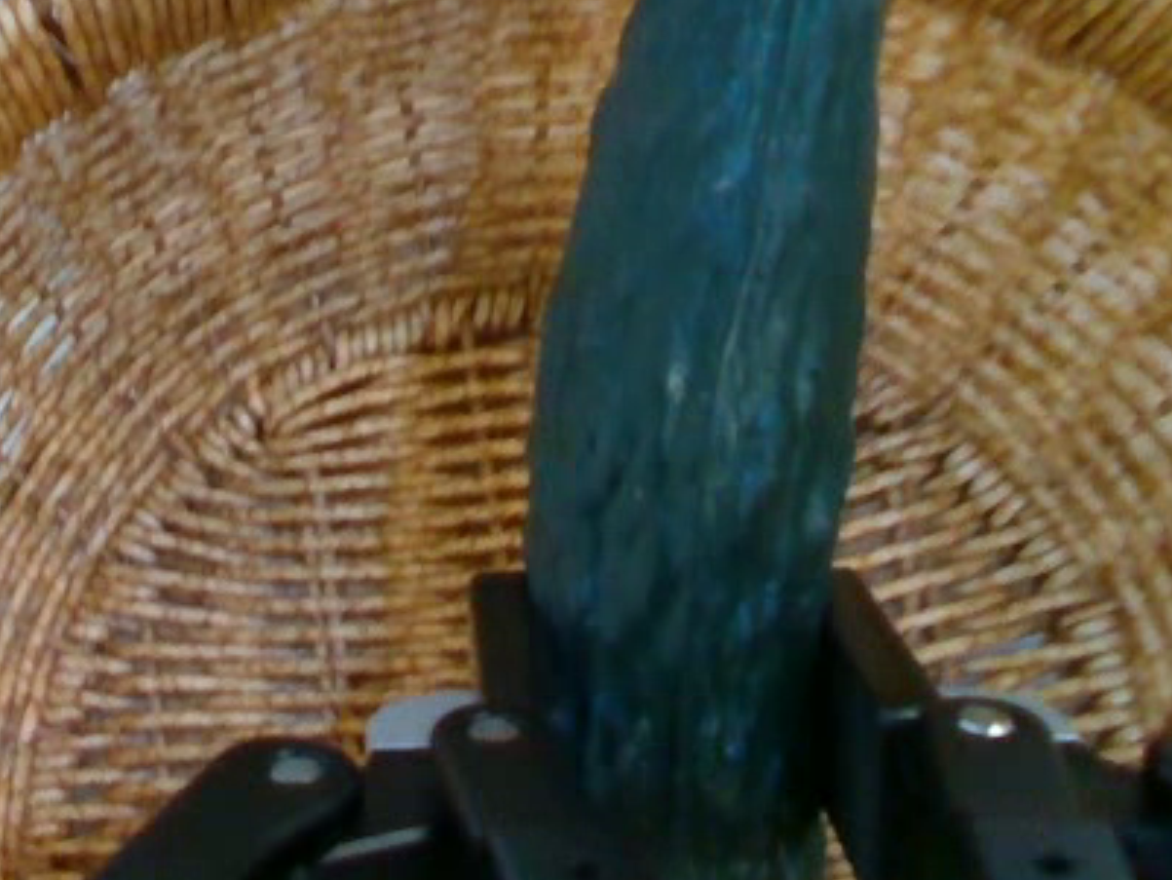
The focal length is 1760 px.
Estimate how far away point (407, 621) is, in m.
0.280
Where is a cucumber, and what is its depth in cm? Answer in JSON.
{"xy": [723, 401], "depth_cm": 15.6}
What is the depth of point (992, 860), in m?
0.111
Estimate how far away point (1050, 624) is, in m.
0.265
